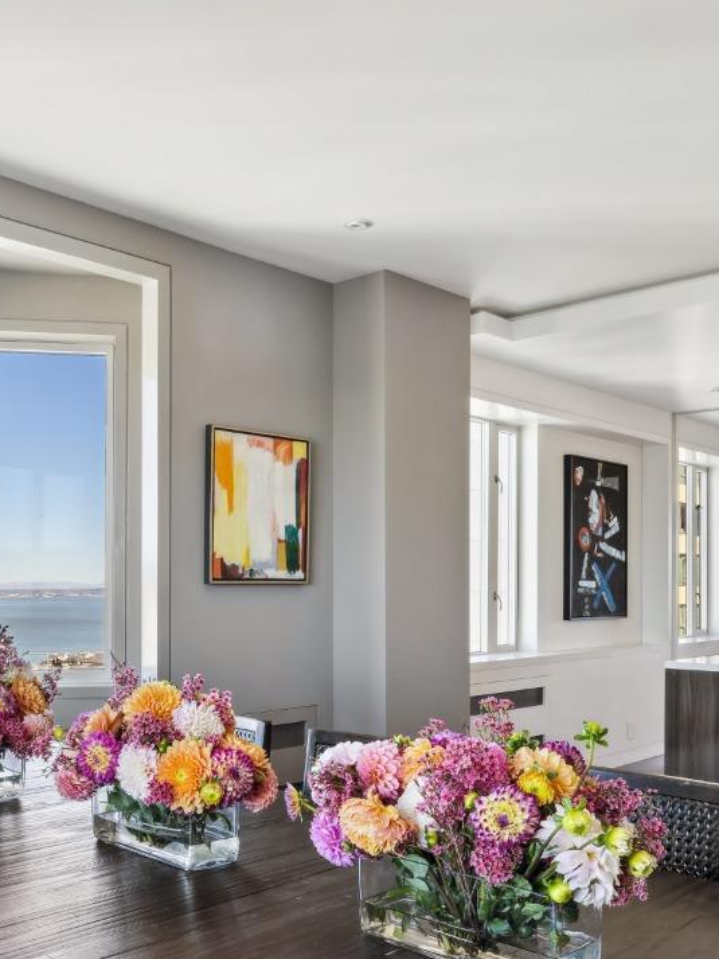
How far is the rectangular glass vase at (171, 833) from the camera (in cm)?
183.0
